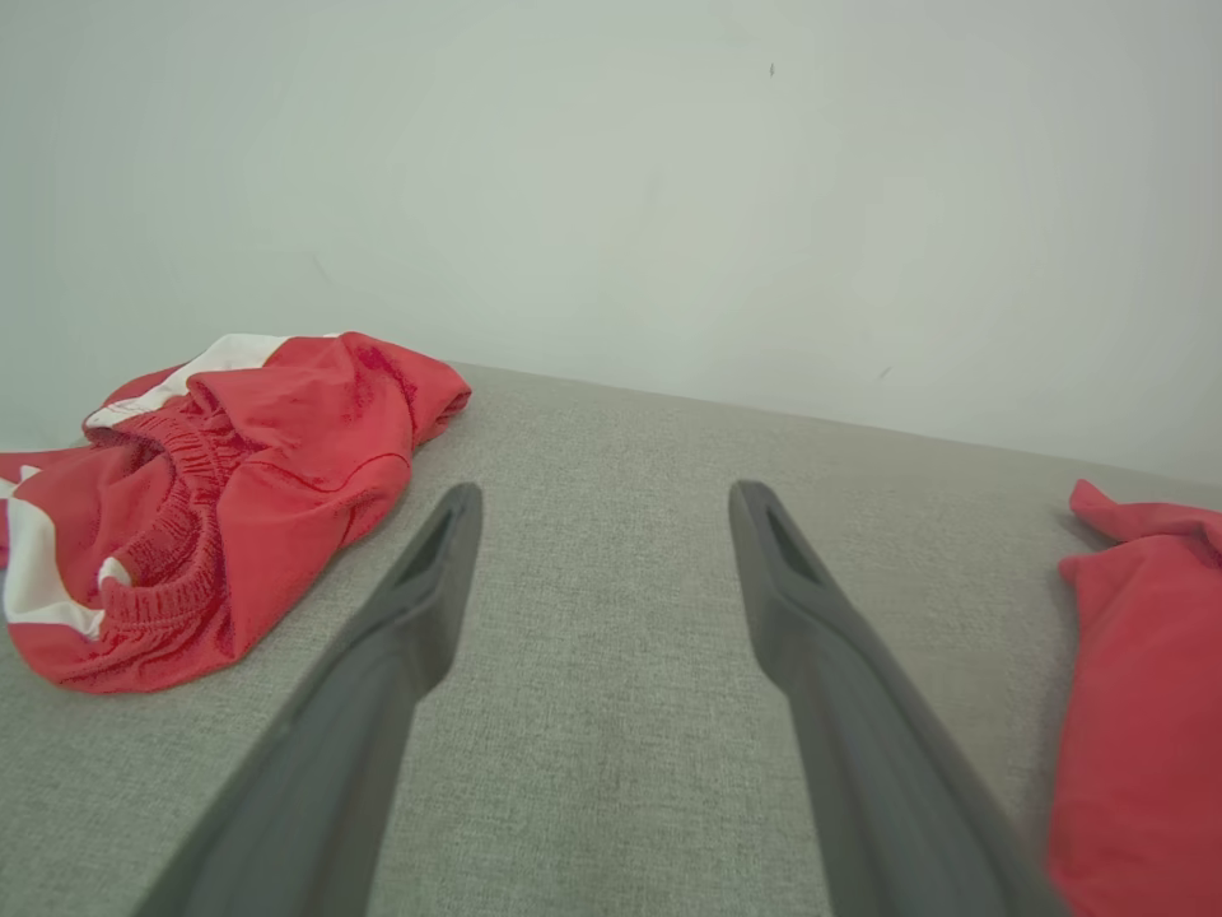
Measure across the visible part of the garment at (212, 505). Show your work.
Actual size ≈ 22.6 cm
Edges: (6, 614), (459, 377)
Size in pixels = √((459 − 6)² + (614 − 377)²) = 511 px
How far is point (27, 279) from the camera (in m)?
0.607
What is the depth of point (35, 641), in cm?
19.0
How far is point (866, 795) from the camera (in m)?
0.058
